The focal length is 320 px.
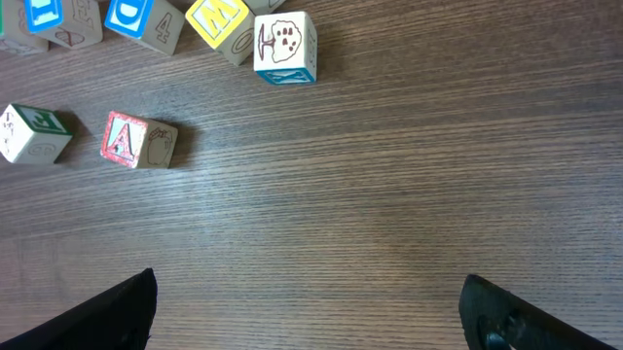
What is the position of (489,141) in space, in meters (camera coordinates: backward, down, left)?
(-0.174, -0.018, -0.100)

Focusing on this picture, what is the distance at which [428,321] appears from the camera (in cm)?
18.2

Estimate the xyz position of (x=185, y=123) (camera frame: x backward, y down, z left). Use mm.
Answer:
(-217, -35, 85)

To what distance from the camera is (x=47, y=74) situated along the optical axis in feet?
0.804

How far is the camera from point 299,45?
167 millimetres

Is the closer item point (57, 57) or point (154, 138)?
point (154, 138)

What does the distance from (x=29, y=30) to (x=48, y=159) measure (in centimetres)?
9.0

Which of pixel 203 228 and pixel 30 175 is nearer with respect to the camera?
pixel 203 228

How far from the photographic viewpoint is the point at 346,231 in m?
0.193

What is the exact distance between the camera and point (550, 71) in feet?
0.548

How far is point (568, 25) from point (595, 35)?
0.014 m

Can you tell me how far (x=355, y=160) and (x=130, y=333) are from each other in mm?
141

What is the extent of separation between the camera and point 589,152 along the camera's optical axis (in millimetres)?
163

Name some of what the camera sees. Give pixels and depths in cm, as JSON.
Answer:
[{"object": "white picture cube", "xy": [283, 44], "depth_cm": 16.9}, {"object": "green-letter cube", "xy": [28, 131], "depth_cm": 21.1}]

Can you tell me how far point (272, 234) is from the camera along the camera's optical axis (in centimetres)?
20.4

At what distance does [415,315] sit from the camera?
0.603 feet

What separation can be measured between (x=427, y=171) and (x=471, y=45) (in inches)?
2.95

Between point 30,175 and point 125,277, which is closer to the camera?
point 125,277
